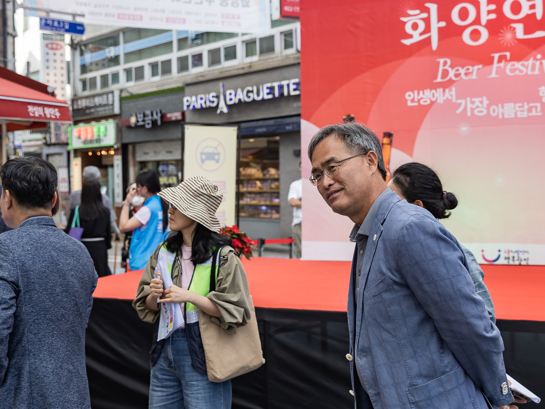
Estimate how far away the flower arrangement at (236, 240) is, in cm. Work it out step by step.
Edge pixels: (221, 230), (252, 254)
Physical span ≈ 25.1 cm
Span in the image = √((252 - 221)² + (254 - 230)²) = 39 px
Focal length ≈ 570 px
Depth = focal length × physical span / span in the image = 570 × 25.1 / 39 = 366.8 cm
